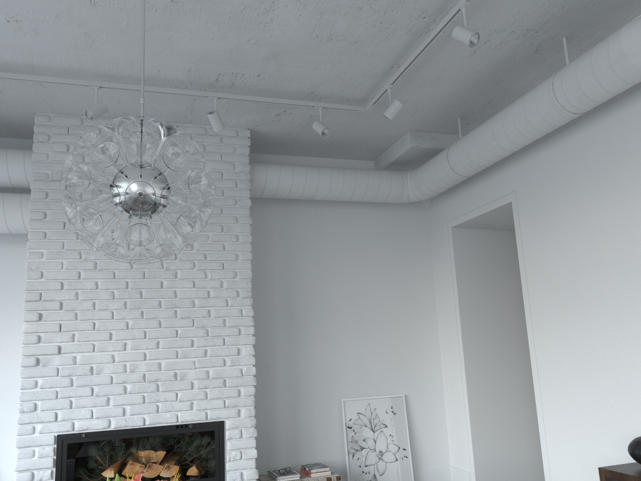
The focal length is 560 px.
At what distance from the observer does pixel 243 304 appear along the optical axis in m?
4.44

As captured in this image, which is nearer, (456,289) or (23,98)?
(23,98)

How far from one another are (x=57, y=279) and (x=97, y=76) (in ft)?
4.87

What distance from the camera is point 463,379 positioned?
16.9 feet

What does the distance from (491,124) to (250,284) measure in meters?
2.22

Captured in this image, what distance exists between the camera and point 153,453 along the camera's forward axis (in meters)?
4.03

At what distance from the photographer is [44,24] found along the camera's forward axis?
3163mm

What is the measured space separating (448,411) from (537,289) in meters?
1.79

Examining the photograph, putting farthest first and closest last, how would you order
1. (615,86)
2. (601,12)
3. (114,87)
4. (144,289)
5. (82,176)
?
(144,289), (114,87), (601,12), (615,86), (82,176)

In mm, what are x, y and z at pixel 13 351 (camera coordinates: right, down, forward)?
(-2436, 877, 4404)

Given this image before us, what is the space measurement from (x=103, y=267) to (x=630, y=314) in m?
3.62

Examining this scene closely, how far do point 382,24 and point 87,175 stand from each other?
214cm

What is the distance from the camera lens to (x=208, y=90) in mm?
4047

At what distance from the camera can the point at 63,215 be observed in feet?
13.7

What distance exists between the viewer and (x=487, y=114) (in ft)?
15.5

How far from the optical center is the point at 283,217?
17.4ft

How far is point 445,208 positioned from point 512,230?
75 centimetres

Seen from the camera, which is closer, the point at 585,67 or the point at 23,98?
the point at 585,67

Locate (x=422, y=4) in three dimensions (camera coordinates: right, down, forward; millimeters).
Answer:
(581, -1341, 3151)

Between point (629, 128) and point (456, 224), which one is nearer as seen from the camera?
point (629, 128)

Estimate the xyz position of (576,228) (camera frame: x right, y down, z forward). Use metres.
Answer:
(1.77, -0.08, 3.82)

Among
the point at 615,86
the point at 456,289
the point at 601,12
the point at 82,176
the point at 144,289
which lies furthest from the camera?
the point at 456,289

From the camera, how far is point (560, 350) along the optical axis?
395 centimetres
